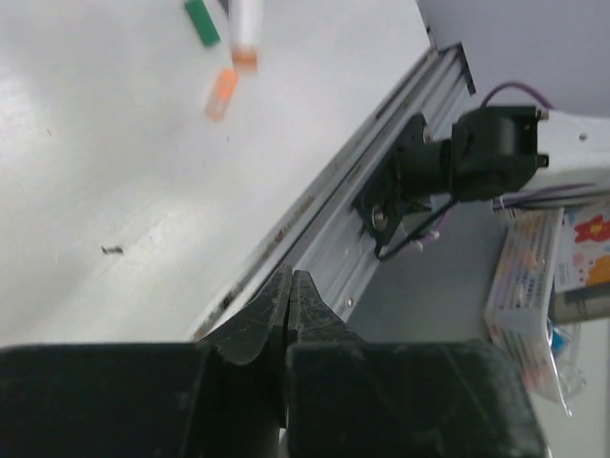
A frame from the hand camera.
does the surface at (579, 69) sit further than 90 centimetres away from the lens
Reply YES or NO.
NO
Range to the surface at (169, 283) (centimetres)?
About 24.0 centimetres
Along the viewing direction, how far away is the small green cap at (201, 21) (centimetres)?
About 25.7 centimetres
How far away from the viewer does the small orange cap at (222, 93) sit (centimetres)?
About 27.3 centimetres
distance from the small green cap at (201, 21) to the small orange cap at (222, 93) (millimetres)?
About 48 millimetres
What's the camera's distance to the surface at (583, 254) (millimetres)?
About 593 millimetres
